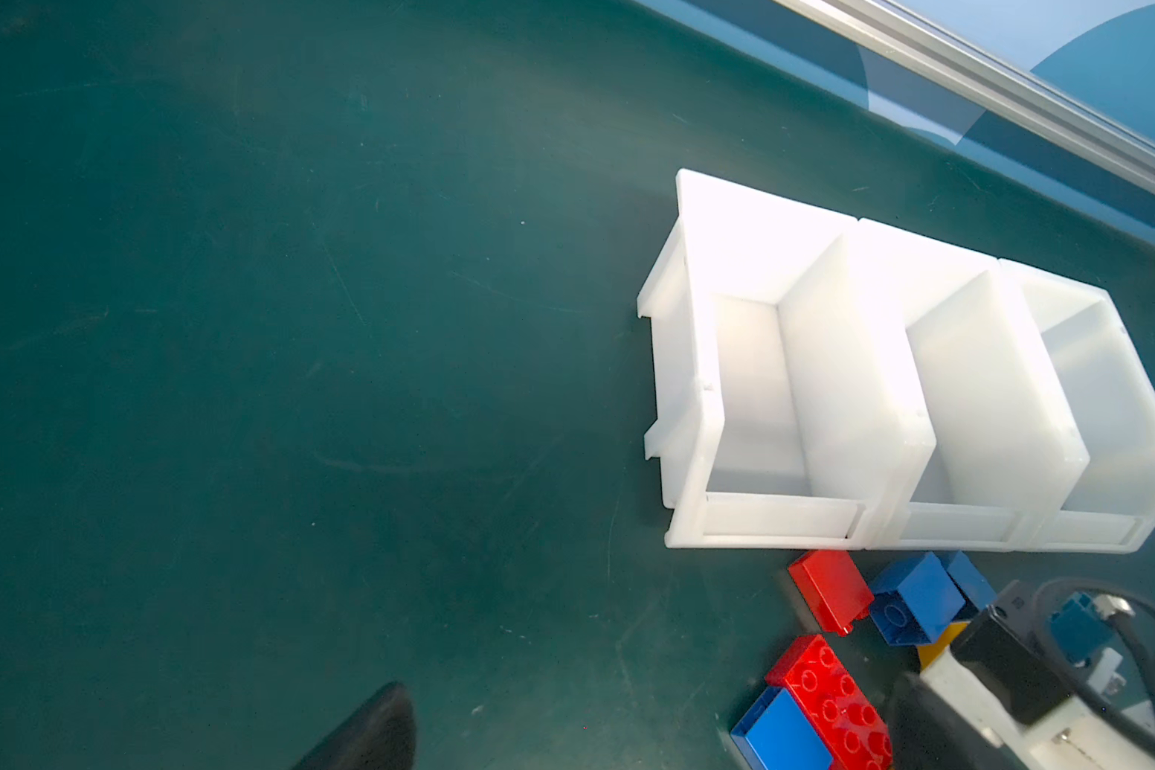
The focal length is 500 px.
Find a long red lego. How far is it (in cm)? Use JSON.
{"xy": [829, 697], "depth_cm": 24.3}
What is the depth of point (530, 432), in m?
0.26
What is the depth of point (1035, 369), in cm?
30.6
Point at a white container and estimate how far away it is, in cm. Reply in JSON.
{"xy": [789, 440], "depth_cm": 31.6}
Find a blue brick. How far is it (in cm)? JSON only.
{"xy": [973, 592], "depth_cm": 28.3}
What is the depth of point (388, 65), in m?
0.32
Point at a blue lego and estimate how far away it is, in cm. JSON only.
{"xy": [779, 744], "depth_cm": 23.1}
